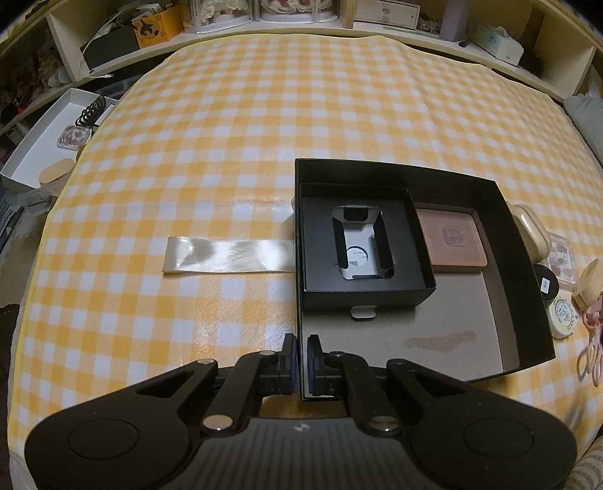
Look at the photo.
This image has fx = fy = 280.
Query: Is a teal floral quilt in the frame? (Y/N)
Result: N
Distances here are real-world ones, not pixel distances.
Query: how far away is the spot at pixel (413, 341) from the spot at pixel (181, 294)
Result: 19.8 centimeters or so.
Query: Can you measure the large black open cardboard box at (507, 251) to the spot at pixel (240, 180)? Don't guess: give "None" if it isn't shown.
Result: Around 27.0 centimeters, point to point.
